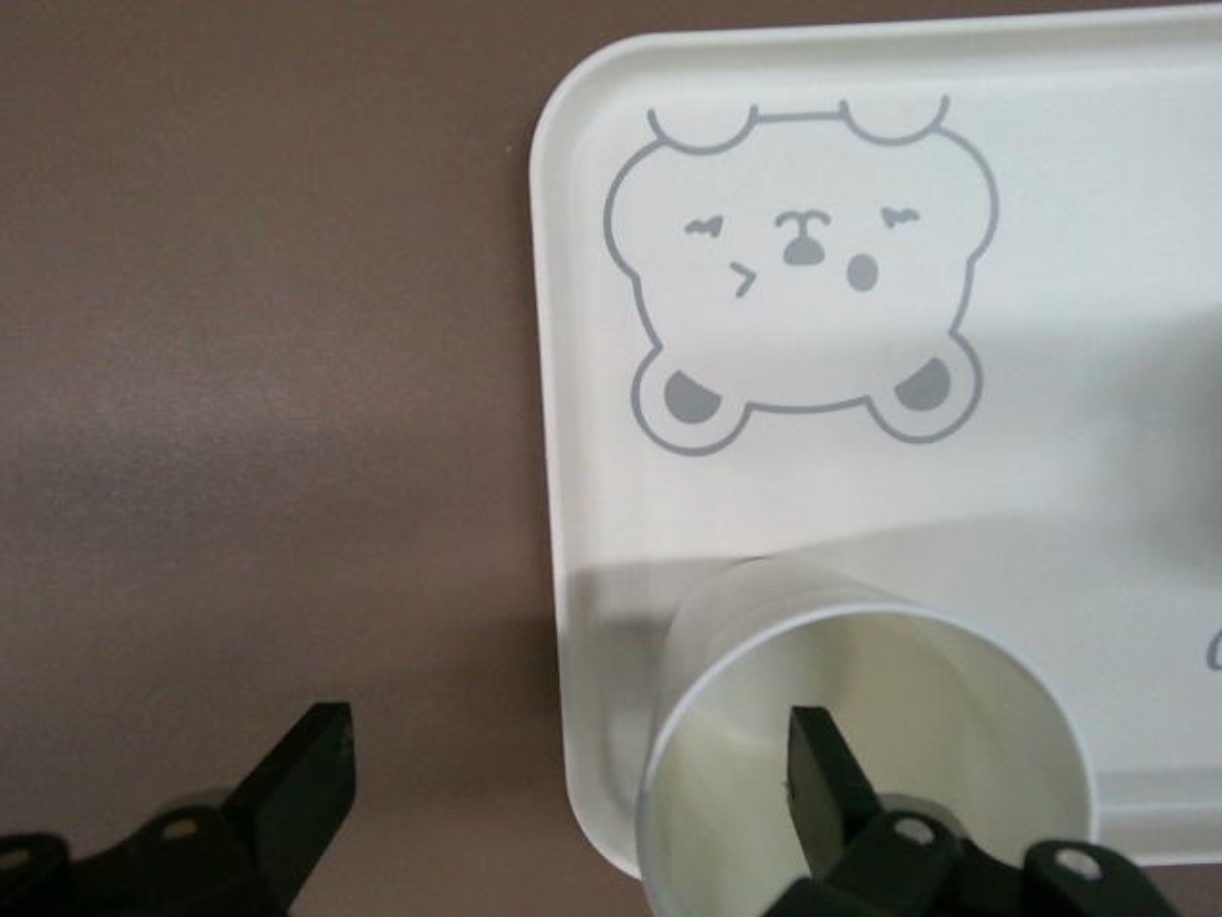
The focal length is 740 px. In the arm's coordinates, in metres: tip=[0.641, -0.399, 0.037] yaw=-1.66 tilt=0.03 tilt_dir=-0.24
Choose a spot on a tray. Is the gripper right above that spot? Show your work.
Tray: at (573, 574)
Spot straight below the gripper: (578, 687)
Gap right in the picture ≈ 0.000 m
Gap up in the picture ≈ 0.031 m
Picture right, in the arm's axes = (cos(yaw), sin(yaw)) = (cos(-1.66), sin(-1.66)) = (-0.089, -0.996)
Picture up, in the arm's axes = (-sin(yaw), cos(yaw)) = (0.996, -0.089)
Move = gap right · picture right + gap up · picture up = 0.000 · (-0.089, -0.996) + 0.031 · (0.996, -0.089) = (0.031, -0.003) m
Target = tip + move = (0.641, -0.399) + (0.031, -0.003) = (0.672, -0.402) m
Length of the move = √(0.031² + (-0.003)²) = 0.031 m
Lined up (within 0.02 m)? 0.031 ≥ 0.02, so no
